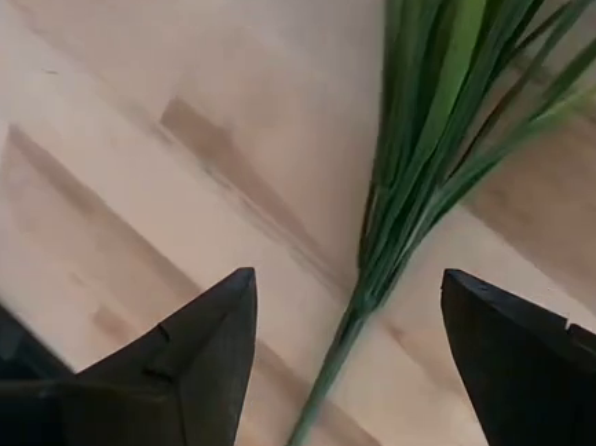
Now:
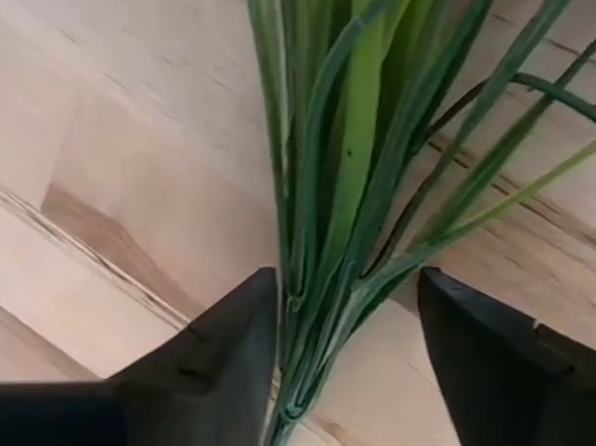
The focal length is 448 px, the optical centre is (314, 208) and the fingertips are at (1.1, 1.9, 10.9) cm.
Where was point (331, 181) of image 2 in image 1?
[434, 77]
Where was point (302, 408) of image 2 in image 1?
[376, 300]
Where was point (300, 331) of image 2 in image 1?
[387, 226]
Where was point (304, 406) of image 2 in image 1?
[379, 298]
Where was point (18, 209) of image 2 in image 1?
[141, 121]
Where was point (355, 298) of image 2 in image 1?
[435, 196]
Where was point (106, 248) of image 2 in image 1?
[215, 157]
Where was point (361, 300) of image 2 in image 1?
[437, 201]
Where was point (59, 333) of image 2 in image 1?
[163, 236]
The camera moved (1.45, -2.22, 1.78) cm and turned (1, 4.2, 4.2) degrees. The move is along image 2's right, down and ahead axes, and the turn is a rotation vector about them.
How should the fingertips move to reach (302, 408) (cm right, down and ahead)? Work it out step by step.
Same point in image 1: (376, 300)
Lens distortion: small
Corrected for the turn = (376, 300) rotated by (-1, -4.2, -4.2) degrees = (350, 304)
Parallax in y = 304 - 408 = -104 px
Pixels from centre = 304 - 208 = 96 px
Depth = (focal length * move down - pixels from centre * move ahead) / parallax = (448 * (-2.22) - 96 * 1.78) / (-104) = (-994.56 - 170.88) / (-104) = -1165.44 / (-104) = 11.2 cm
Right of the camera = (x - centre x) * depth / focal length = (302 - 314) * 11.2 / 448 = -0.3 cm
Down from the camera = (y - centre y) * depth / focal length = (408 - 208) * 11.2 / 448 = 5.0 cm
From the fingertips = (right, down, depth) - fingertips = (-0.3, 5.0, 11.2) - (1.1, 1.9, 10.9) = (-1.4, 3.1, 0.3) cm
Would the fingertips close on that exact spot? no
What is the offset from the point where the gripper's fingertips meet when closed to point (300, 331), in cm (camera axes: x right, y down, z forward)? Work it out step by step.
Same point in image 1: (387, 226)
Lens distortion: small
Corrected for the turn = (387, 226) rotated by (-1, -4.2, -4.2) degrees = (355, 229)
Parallax in y = 229 - 331 = -102 px
Pixels from centre = 229 - 208 = 21 px
Depth = (focal length * move down - pixels from centre * move ahead) / parallax = (448 * (-2.22) - 21 * 1.78) / (-102) = (-994.56 - 37.38) / (-102) = -1031.94 / (-102) = 10.1 cm
Right of the camera = (x - centre x) * depth / focal length = (300 - 314) * 10.1 / 448 = -0.3 cm
Down from the camera = (y - centre y) * depth / focal length = (331 - 208) * 10.1 / 448 = 2.8 cm
From the fingertips = (right, down, depth) - fingertips = (-0.3, 2.8, 10.1) - (1.1, 1.9, 10.9) = (-1.4, 0.9, -0.8) cm
Would the fingertips close on that exact spot? yes
